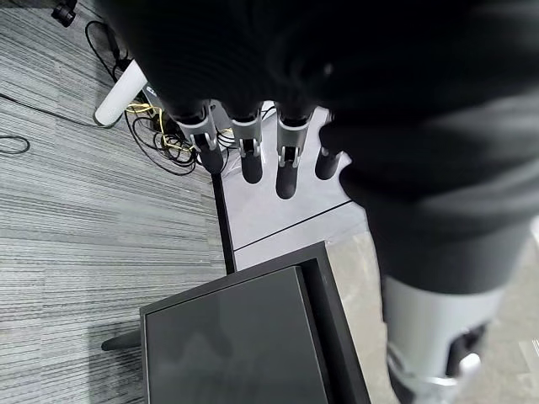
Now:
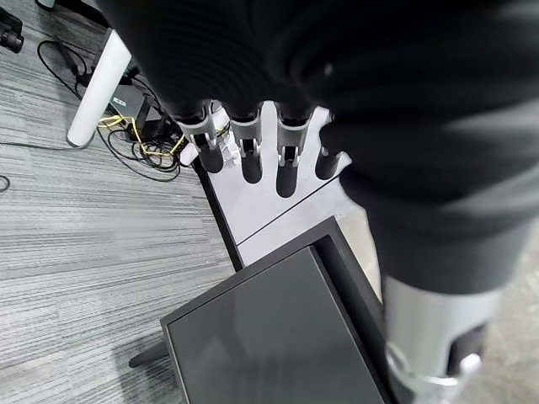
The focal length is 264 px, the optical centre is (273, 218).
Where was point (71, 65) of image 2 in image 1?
[114, 48]
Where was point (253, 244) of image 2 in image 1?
[250, 252]
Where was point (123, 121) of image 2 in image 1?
[151, 110]
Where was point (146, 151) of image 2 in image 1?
[166, 142]
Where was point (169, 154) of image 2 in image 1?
[188, 150]
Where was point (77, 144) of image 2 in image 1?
[103, 123]
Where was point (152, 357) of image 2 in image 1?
[125, 344]
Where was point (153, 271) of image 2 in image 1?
[146, 259]
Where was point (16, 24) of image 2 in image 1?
[71, 1]
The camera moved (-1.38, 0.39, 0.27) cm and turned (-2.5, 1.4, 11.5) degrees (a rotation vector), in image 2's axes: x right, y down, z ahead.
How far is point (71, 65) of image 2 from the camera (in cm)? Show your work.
In image 1: (114, 48)
Lens distortion: small
With the camera's turn undone = (114, 48) rotated by (2.5, -1.4, -11.5) degrees = (67, 66)
Parallax in x = 67 - 71 = -4 px, too small to triangulate
Depth ≈ 87.4 cm
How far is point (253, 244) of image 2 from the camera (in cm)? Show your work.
In image 1: (250, 252)
Lens distortion: small
With the camera's turn undone = (250, 252) rotated by (2.5, -1.4, -11.5) degrees = (250, 245)
Parallax in x = 250 - 253 = -3 px, too small to triangulate
Depth ≈ 93.6 cm
